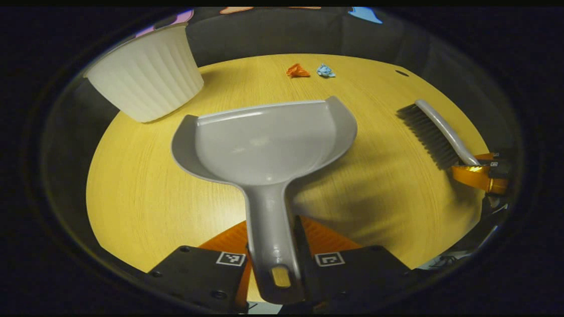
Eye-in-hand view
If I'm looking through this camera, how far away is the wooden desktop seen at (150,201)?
~0.170 m.
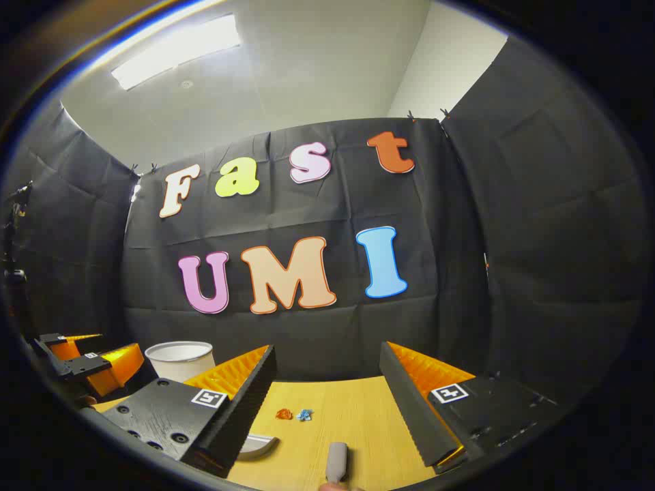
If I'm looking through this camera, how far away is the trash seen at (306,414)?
~0.460 m.
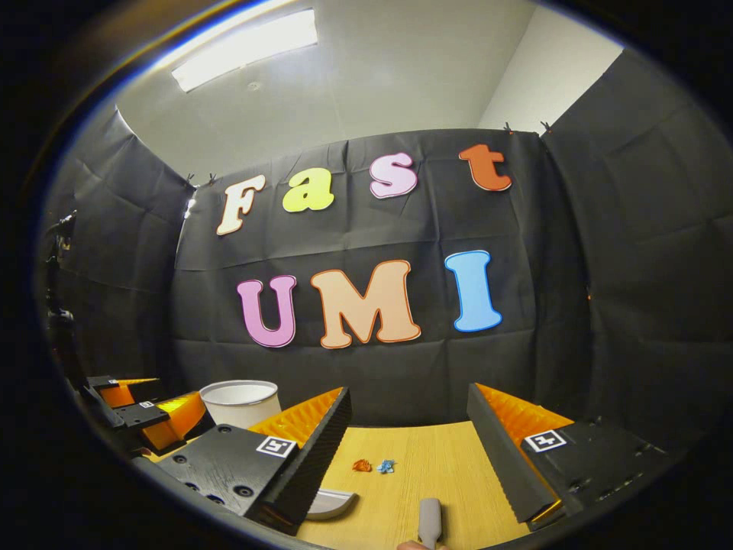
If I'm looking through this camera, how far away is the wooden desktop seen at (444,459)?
~0.449 m.
